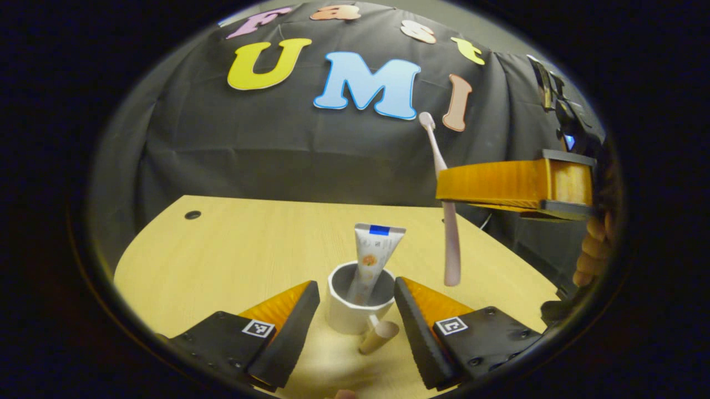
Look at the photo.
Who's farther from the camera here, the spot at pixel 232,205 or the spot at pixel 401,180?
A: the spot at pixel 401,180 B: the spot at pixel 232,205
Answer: A
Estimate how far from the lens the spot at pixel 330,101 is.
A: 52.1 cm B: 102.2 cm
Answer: A
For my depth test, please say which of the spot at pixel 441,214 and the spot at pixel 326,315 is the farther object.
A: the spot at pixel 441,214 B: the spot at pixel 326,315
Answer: A
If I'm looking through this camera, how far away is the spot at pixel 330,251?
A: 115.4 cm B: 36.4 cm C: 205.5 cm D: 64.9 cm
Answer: B
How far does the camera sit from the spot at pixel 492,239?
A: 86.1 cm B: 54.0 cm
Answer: B
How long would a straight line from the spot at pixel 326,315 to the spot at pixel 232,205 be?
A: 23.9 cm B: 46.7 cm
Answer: B
